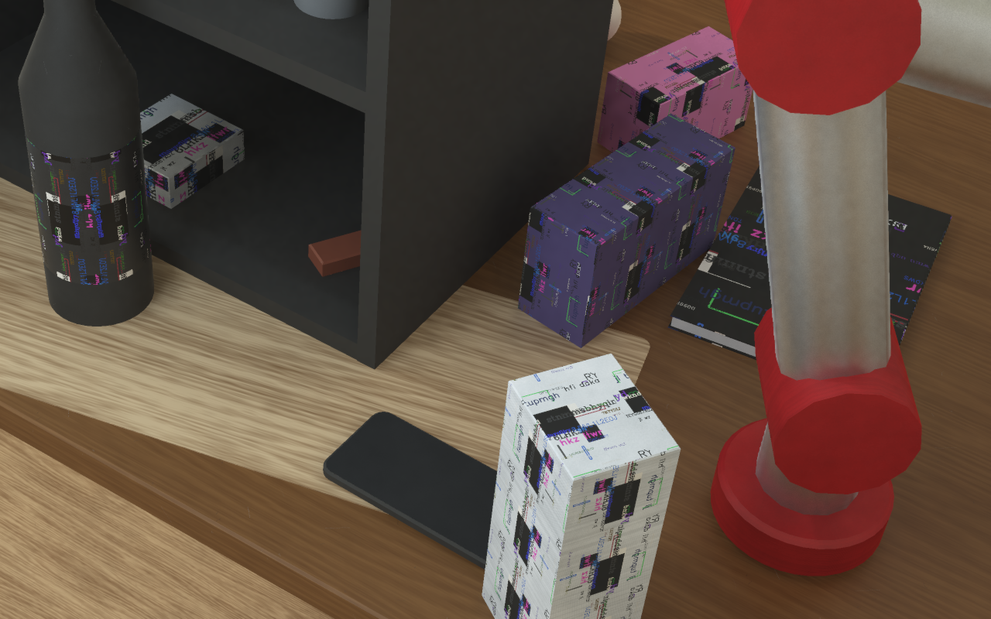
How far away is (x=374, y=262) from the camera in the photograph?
3.463 ft

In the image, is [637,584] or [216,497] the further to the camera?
[216,497]

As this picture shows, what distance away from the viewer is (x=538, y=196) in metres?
1.256

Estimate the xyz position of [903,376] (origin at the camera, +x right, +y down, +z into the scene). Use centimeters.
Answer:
(24.7, 4.1, 95.1)

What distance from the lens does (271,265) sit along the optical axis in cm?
117.1

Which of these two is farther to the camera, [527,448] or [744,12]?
[527,448]

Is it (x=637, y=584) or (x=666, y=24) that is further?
(x=666, y=24)

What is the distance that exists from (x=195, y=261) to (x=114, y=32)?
32.4 cm

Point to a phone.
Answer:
(419, 483)

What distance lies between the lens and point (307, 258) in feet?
3.869

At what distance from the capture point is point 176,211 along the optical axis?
1208 mm

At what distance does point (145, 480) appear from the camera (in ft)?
3.367

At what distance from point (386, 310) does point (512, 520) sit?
0.247 m

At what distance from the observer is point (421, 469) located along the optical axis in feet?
3.416

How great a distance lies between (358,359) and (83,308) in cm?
19.9

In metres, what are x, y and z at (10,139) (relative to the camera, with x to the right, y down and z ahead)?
(-0.389, -0.136, 1.258)

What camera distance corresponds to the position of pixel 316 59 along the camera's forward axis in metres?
0.994

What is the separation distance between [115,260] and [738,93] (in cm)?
55.8
